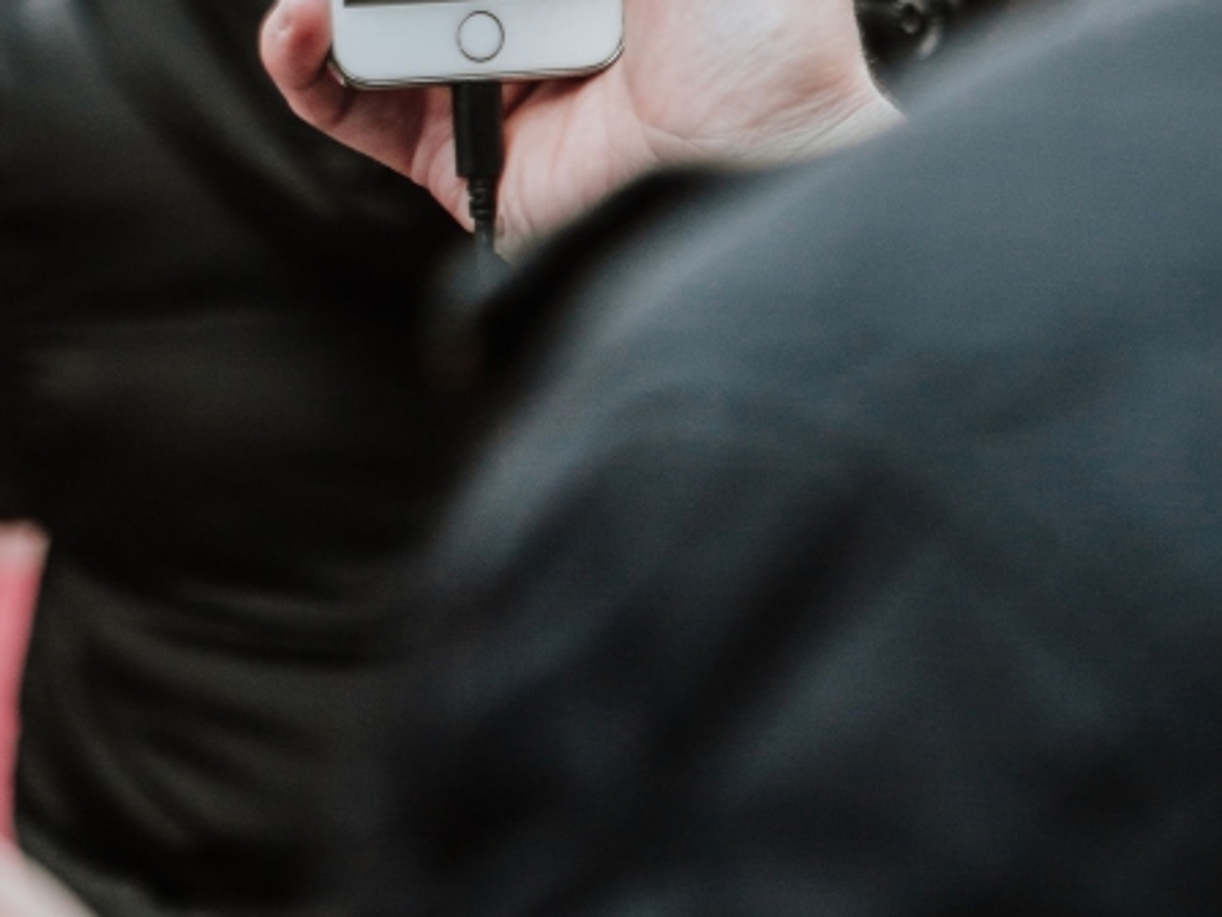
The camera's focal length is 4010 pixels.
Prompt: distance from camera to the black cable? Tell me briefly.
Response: In camera coordinates, the black cable has a depth of 88 centimetres.

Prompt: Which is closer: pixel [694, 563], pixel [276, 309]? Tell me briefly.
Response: Weighing pixel [694, 563] against pixel [276, 309] for camera distance, the nearer is pixel [694, 563].

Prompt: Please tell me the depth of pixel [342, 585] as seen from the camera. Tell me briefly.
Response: Measured from the camera, pixel [342, 585] is 122 centimetres away.

